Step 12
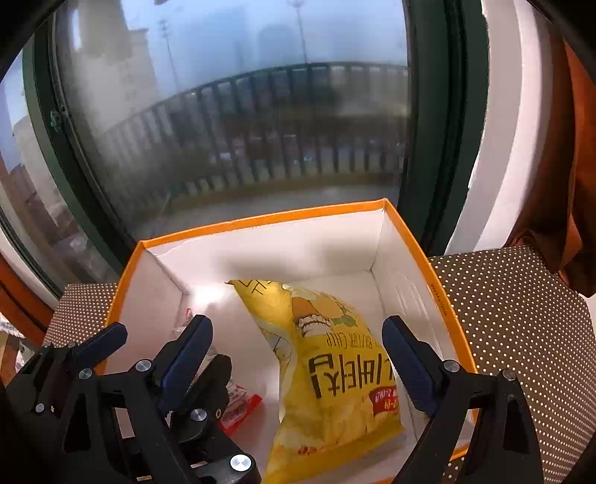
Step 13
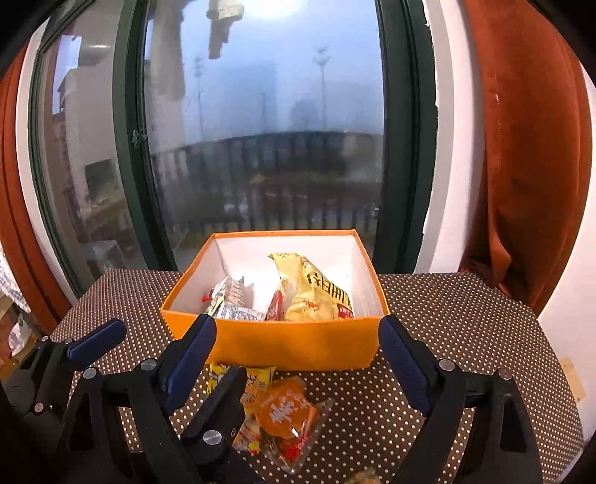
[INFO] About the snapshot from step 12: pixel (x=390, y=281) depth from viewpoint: 24.2 cm
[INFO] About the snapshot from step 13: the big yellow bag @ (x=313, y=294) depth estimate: 27.9 cm
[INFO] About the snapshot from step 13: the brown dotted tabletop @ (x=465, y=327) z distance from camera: 33.1 cm
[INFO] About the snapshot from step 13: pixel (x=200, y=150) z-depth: 56.7 cm
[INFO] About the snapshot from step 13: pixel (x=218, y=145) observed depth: 55.9 cm
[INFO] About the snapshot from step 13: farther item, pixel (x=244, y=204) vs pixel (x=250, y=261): pixel (x=244, y=204)
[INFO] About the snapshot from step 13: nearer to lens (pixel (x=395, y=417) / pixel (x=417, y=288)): pixel (x=395, y=417)
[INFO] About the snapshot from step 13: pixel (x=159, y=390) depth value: 6.0 cm
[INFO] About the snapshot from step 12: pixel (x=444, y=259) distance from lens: 29.2 cm
